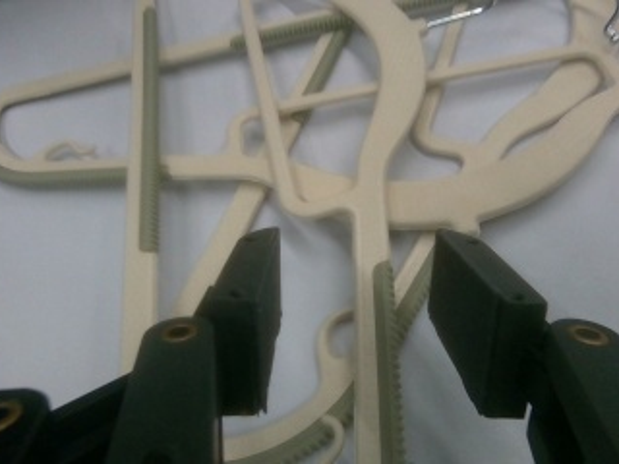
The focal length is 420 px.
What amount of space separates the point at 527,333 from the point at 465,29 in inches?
6.65

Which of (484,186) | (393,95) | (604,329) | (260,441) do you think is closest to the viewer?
(604,329)

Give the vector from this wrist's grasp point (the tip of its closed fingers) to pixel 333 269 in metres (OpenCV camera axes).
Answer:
(-0.003, 0.006, 0.033)

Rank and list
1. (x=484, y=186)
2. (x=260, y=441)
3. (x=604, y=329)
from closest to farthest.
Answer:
(x=604, y=329) → (x=260, y=441) → (x=484, y=186)

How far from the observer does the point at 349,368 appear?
12.6 centimetres

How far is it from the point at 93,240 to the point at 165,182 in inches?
1.41

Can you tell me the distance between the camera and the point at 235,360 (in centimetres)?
7.5

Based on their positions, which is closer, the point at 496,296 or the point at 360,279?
the point at 496,296

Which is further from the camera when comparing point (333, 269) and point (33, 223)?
point (33, 223)

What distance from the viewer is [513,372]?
0.072 meters

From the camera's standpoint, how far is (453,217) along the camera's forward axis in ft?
0.457

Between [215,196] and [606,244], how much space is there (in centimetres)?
13.9

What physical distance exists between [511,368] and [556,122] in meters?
0.127

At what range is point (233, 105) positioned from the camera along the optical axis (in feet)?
0.631

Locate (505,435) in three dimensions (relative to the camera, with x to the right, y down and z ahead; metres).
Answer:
(0.054, 0.056, 0.113)

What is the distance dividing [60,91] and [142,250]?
122 mm

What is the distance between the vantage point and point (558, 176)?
141 millimetres

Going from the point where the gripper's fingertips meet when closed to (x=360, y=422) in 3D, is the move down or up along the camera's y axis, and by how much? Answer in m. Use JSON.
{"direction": "down", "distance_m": 0.047}

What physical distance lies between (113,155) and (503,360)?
0.583ft

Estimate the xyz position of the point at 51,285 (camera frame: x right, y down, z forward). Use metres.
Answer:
(-0.098, 0.020, 0.161)

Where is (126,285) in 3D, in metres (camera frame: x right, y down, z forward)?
(-0.064, 0.019, 0.148)

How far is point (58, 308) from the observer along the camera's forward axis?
0.509 feet

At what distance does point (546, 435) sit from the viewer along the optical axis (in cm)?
6.4

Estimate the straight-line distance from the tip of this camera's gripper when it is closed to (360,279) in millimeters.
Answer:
23

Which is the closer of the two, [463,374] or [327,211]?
[463,374]

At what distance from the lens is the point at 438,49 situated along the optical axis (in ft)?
0.619

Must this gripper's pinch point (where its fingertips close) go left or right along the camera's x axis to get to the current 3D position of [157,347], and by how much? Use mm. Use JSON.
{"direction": "left", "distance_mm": 35}
